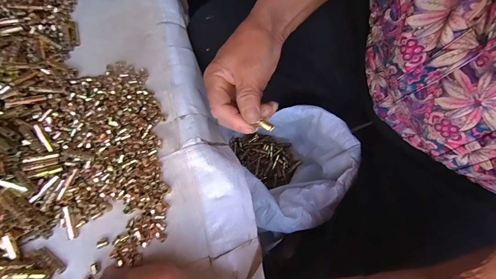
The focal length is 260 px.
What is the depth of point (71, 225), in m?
0.301
